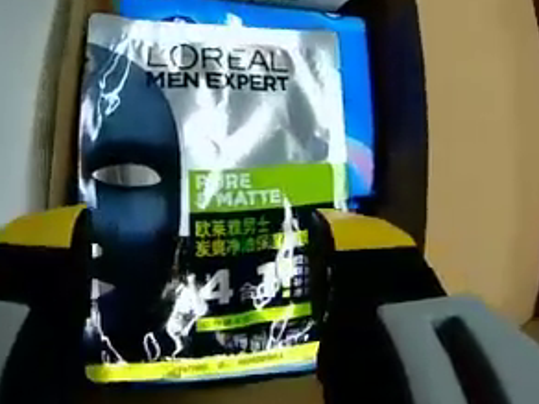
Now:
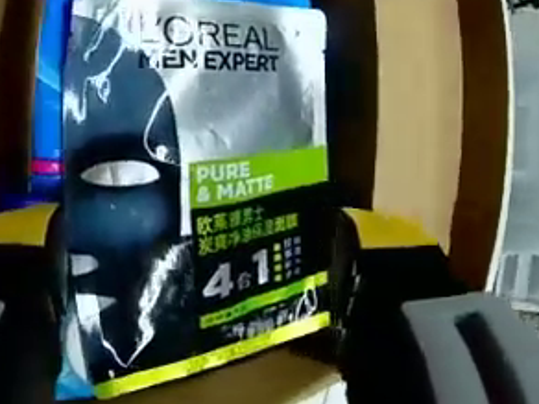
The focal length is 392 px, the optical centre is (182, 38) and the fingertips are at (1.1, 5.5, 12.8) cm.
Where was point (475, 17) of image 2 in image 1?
out of view
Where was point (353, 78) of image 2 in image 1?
[404, 94]
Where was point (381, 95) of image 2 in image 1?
[429, 108]
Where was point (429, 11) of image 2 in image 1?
[495, 21]
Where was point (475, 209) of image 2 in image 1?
out of view
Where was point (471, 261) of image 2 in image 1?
out of view
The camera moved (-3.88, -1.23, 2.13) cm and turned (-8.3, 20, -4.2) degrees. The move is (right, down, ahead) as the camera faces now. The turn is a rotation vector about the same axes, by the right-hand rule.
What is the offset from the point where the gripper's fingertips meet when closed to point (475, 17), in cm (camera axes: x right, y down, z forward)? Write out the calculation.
Same point in image 1: out of view, so can't triangulate
Depth by eye ≈ 24.5 cm
Right of the camera ≈ 23.1 cm
Down from the camera ≈ -1.7 cm
From the fingertips = (right, down, depth) - fingertips = (23.1, -1.7, 24.5) - (1.1, 5.5, 12.8) = (22.0, -7.2, 11.7) cm
Between the fingers? no
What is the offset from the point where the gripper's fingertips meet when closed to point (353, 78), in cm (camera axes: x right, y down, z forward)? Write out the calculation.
Same point in image 1: (404, 94)
Lens distortion: too large to triangulate
Depth by eye ≈ 17.6 cm
Right of the camera ≈ 8.3 cm
Down from the camera ≈ 1.9 cm
From the fingertips = (right, down, depth) - fingertips = (8.3, 1.9, 17.6) - (1.1, 5.5, 12.8) = (7.2, -3.6, 4.8) cm
Between the fingers? no
